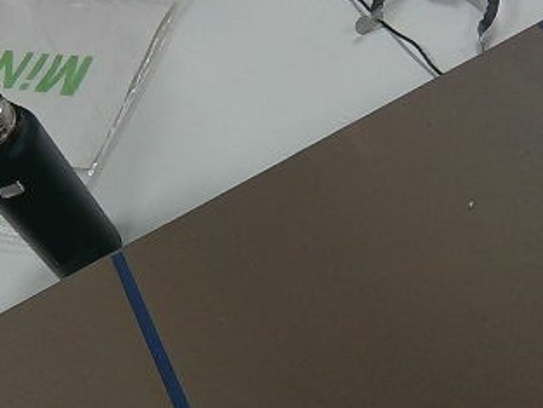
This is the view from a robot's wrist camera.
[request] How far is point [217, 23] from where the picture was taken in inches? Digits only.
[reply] 36.7
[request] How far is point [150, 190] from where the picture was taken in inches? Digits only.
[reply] 31.9
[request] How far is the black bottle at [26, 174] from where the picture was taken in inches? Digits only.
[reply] 24.5
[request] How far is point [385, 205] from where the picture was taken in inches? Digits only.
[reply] 23.9
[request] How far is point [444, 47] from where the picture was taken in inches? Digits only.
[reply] 32.6
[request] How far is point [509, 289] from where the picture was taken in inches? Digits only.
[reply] 21.4
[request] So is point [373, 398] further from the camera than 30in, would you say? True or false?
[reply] False
